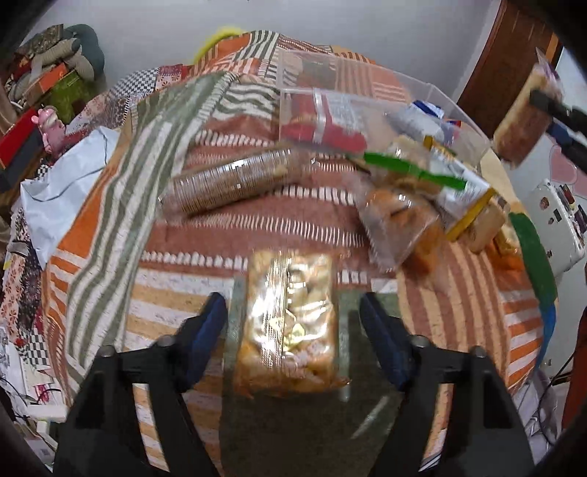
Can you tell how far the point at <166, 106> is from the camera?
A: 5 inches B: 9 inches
B
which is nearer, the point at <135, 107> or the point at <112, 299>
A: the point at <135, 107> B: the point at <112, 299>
B
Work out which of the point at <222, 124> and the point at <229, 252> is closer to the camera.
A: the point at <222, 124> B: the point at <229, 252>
B
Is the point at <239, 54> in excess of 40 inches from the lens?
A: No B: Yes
A
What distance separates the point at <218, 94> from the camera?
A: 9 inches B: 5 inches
A
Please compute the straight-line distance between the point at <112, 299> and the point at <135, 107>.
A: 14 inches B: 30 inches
A
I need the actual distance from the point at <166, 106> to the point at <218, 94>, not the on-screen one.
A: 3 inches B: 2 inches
A
